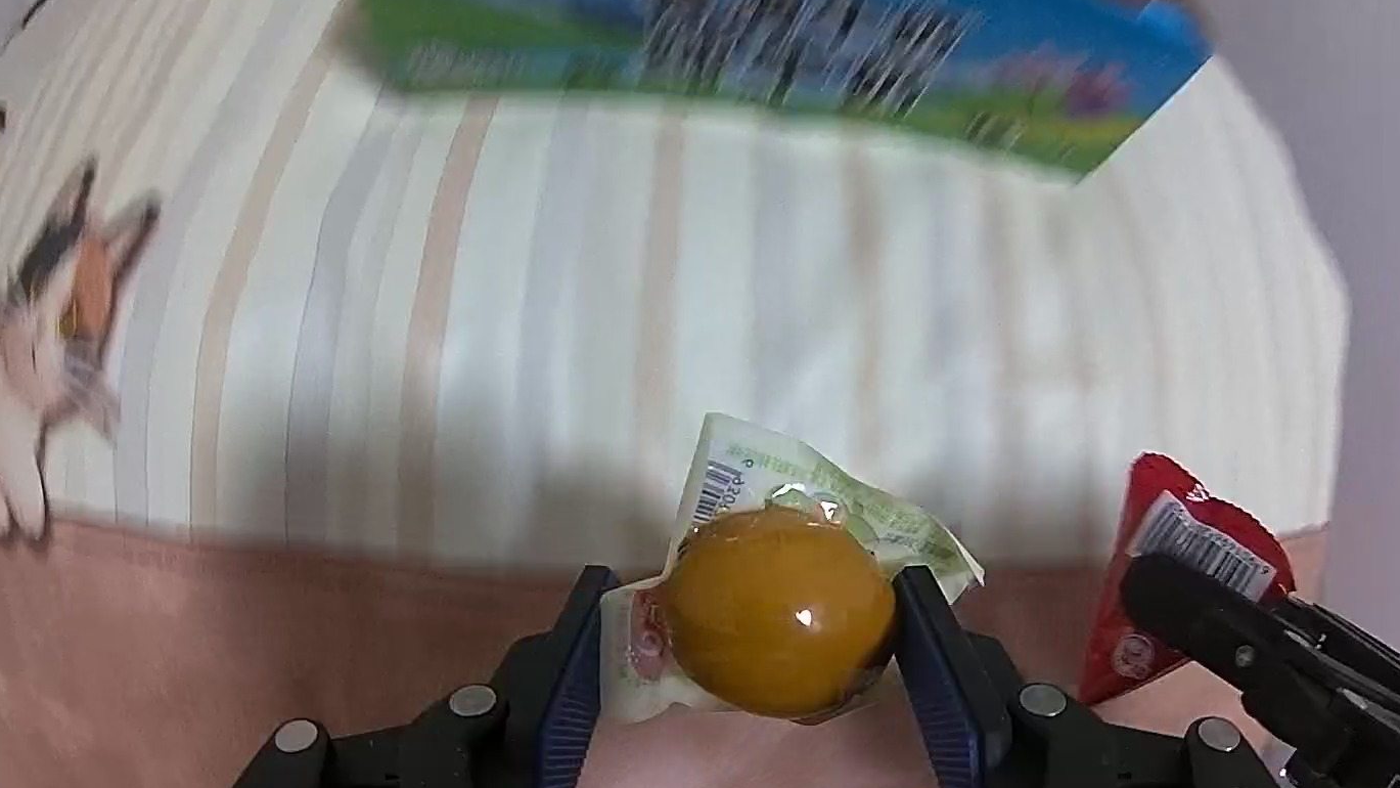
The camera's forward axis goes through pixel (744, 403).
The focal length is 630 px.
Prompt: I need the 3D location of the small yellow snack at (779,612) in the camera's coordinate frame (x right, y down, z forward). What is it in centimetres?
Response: (0.3, 3.1, 9.8)

